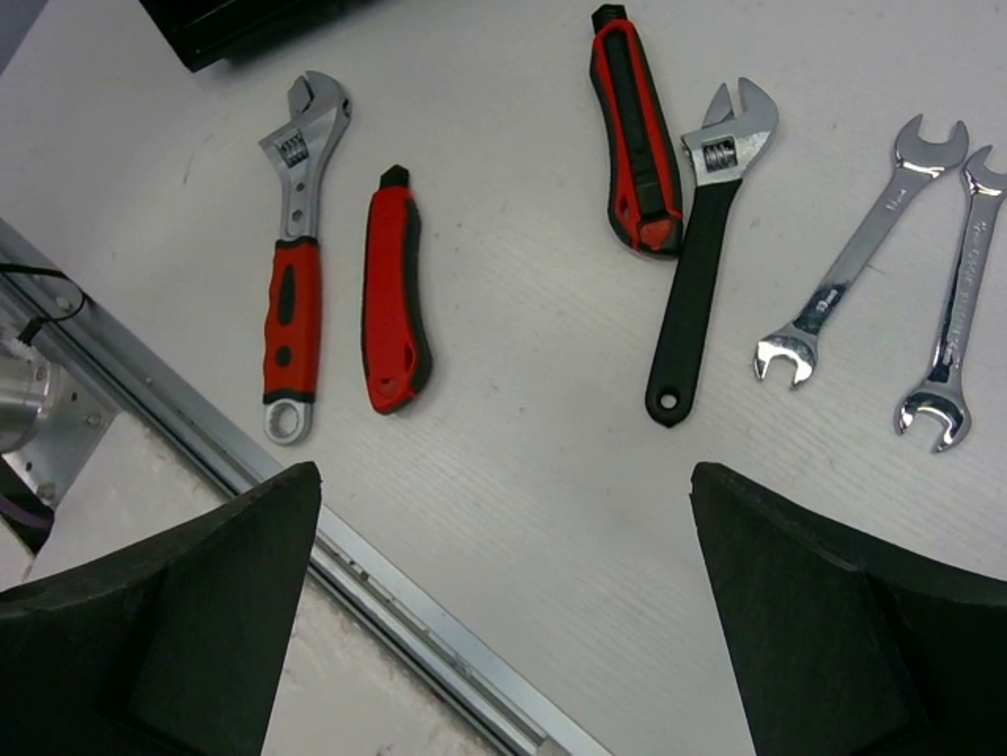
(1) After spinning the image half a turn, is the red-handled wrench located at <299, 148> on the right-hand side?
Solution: Yes
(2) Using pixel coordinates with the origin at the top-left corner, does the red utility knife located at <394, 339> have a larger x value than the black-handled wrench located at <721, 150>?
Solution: No
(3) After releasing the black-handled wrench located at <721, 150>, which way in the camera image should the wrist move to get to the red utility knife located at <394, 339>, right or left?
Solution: Left
